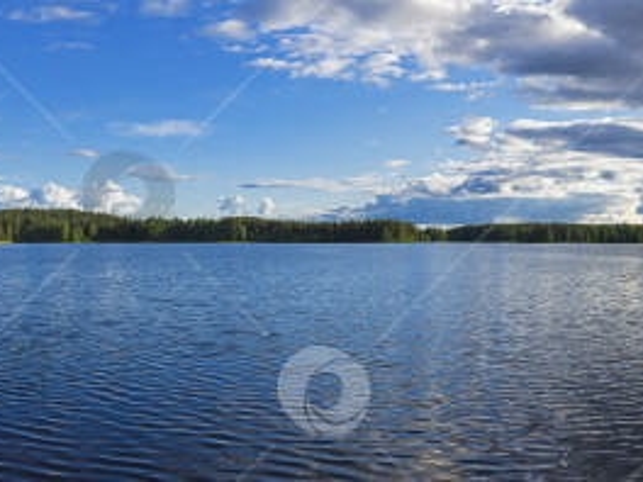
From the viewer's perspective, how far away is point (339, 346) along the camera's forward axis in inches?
1584

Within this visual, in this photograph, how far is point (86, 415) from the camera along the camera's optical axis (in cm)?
2598

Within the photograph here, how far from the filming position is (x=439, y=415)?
970 inches

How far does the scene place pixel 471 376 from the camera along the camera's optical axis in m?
31.0

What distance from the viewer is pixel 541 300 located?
212ft

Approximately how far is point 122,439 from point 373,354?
16.0 metres

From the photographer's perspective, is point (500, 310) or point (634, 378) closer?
point (634, 378)

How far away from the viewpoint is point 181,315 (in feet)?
180

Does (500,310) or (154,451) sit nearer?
(154,451)

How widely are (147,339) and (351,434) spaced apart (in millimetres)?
21790

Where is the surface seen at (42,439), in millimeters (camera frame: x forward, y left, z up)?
(23247, 6280, -4566)

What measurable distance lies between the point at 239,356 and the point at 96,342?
8397 millimetres

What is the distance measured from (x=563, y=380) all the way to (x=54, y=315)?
34.1 meters

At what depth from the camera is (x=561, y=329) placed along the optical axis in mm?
45021

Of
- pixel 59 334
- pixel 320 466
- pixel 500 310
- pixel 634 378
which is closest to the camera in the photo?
pixel 320 466

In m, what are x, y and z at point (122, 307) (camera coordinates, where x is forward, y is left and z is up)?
(60.75, 11.77, -4.06)

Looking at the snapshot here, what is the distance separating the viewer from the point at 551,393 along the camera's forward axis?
27.6 m

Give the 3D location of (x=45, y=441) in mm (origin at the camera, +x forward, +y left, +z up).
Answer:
(22991, 6158, -4573)

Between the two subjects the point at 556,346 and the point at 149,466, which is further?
the point at 556,346

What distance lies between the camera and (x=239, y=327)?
4801 cm

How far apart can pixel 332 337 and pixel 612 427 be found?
22332 mm

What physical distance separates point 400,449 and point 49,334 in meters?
27.9

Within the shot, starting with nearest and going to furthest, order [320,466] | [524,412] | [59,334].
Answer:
[320,466] → [524,412] → [59,334]
